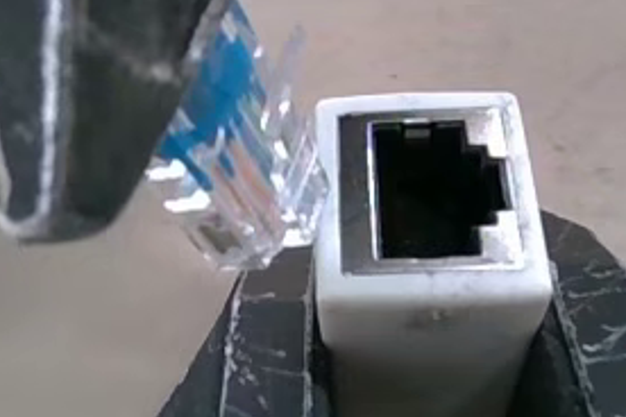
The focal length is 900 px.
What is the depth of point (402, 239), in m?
0.080
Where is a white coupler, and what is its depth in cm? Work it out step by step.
Position in the image: (423, 273)
Edge pixels: (316, 277), (551, 274)
Size in the image = sqrt((551 - 316)**2 + (277 - 274)**2) = 235 px
Physical size ~ 1.8 cm
Distance = focal length * physical size / size in the image = 900 * 1.8 / 235 = 6.9 cm
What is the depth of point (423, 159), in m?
0.080
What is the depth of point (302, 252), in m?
0.080
